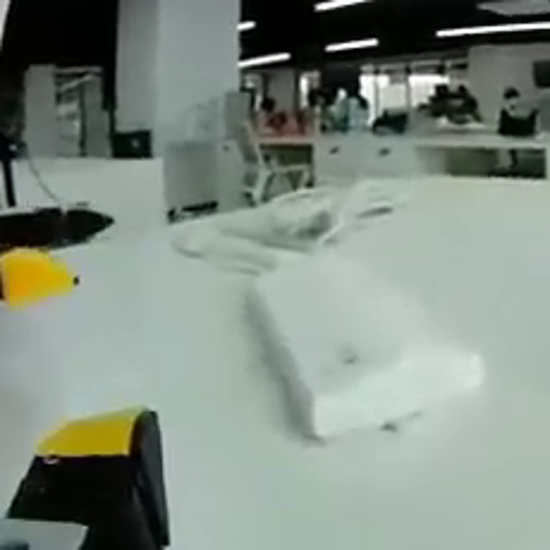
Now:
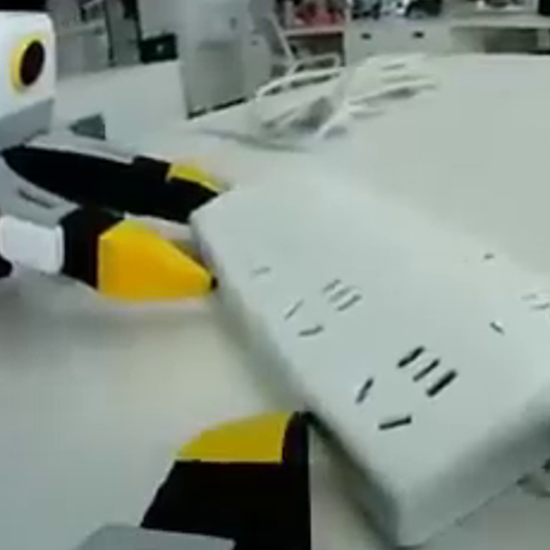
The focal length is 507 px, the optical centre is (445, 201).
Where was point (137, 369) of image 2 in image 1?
[235, 375]
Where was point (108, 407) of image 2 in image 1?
[222, 394]
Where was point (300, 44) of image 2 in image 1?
[271, 153]
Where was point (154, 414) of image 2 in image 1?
[257, 396]
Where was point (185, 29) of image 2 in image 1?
[160, 127]
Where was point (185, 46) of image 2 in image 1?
[159, 144]
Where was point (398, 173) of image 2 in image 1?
[388, 270]
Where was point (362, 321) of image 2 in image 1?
[390, 337]
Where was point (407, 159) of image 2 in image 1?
[393, 261]
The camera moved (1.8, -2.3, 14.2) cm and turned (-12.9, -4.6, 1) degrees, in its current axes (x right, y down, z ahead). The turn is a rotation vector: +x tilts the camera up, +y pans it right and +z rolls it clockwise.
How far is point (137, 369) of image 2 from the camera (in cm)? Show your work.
In image 1: (235, 375)
Lens distortion: too large to triangulate
Depth by eye ≈ 16.6 cm
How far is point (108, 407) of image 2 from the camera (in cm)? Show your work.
In image 1: (222, 394)
Lens distortion: too large to triangulate
Depth by eye ≈ 14.4 cm
